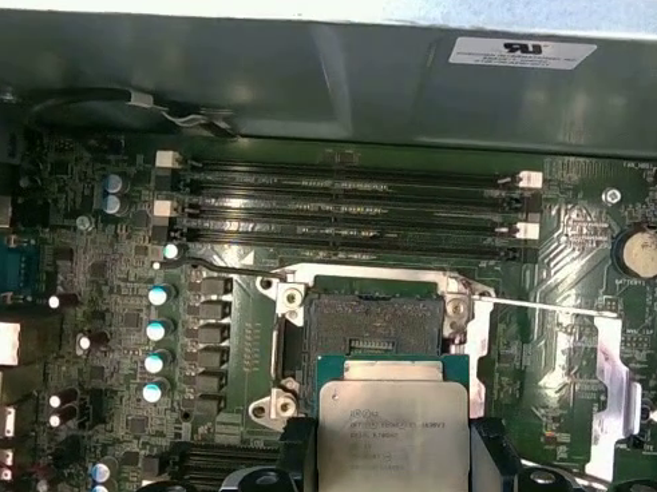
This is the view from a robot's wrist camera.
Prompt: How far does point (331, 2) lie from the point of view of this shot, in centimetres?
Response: The distance from the camera to point (331, 2) is 8.0 cm.

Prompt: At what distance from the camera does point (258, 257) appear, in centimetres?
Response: Measured from the camera, point (258, 257) is 23.2 cm away.

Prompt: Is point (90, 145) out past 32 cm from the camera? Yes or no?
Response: No

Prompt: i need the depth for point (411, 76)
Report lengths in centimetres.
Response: In this image, the depth of point (411, 76) is roughly 13.9 cm.

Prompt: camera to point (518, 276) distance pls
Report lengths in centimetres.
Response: Seen from the camera, point (518, 276) lies at a depth of 22.4 cm.

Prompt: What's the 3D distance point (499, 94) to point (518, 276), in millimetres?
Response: The real-world distance between point (499, 94) and point (518, 276) is approximately 100 mm.

